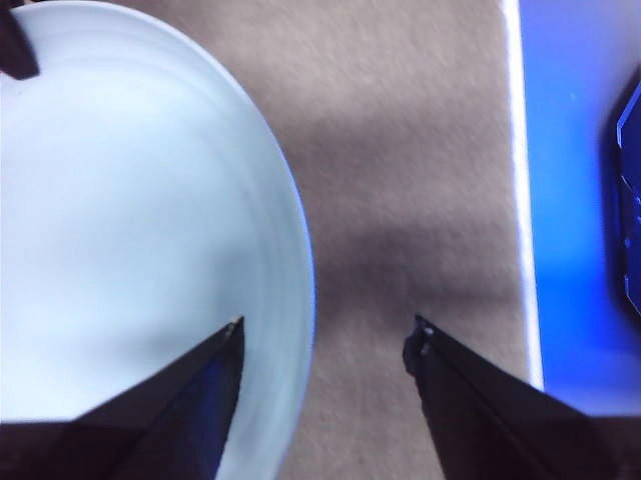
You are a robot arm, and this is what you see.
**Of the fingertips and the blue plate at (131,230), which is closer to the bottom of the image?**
The fingertips.

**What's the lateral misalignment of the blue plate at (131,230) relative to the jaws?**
Left: 8.5 cm.

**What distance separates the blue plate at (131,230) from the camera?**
19.4 cm.

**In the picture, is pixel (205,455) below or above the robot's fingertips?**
Below.

